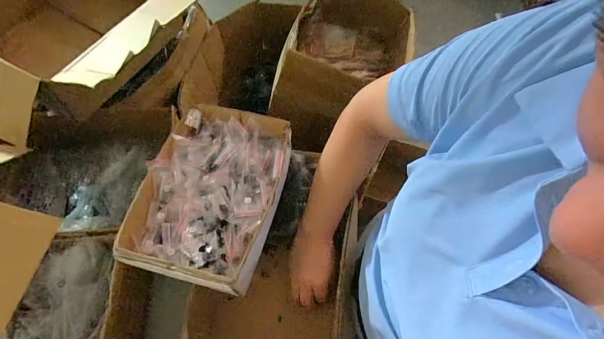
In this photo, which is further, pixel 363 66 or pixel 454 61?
pixel 363 66

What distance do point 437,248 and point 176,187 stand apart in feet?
1.20

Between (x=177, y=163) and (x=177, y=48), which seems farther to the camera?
(x=177, y=48)

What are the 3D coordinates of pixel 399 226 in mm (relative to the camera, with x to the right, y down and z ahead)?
(100, 59, 329)

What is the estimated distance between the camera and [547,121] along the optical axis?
22.0cm

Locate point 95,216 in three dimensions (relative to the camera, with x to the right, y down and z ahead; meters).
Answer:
(-0.351, 0.081, 0.545)

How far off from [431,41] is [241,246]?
67.7 cm

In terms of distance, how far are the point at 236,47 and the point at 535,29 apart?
0.73 m

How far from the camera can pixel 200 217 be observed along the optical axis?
45.9cm

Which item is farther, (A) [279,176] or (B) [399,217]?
(A) [279,176]

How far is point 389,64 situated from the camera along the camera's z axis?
0.81 meters

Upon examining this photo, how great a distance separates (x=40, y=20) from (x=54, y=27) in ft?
0.08

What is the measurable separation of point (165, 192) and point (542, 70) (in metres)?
0.46

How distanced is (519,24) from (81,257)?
1.931ft

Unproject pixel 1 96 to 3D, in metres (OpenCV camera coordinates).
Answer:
(-0.452, -0.110, 0.482)

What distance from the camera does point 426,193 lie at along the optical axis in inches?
11.86

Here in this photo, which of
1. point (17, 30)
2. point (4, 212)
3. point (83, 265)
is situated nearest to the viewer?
point (4, 212)

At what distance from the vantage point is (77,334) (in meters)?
0.43

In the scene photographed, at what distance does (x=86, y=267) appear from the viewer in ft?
1.52

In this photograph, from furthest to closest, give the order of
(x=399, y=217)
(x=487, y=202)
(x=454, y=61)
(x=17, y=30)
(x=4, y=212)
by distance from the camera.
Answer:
(x=17, y=30) > (x=4, y=212) > (x=399, y=217) > (x=454, y=61) > (x=487, y=202)

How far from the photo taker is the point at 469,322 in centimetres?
25.5

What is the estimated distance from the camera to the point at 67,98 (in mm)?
499

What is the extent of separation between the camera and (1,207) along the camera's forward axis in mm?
412
